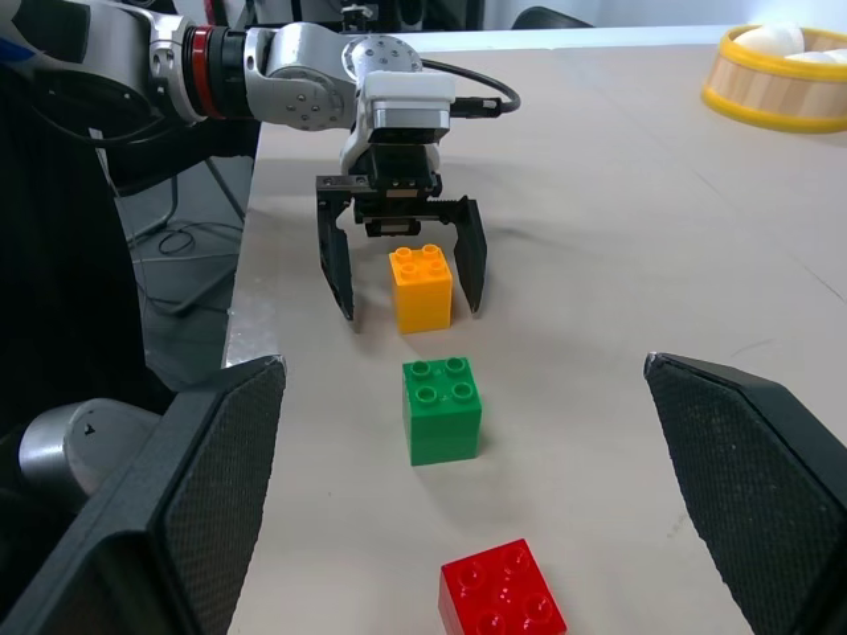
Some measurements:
To pick up the orange-yellow cube, how wide is it across? Give it in mm. Tell me briefly.
=> 31 mm wide.
length the orange-yellow cube please
Give it in mm. Tell me briefly.
=> Estimated 44 mm.
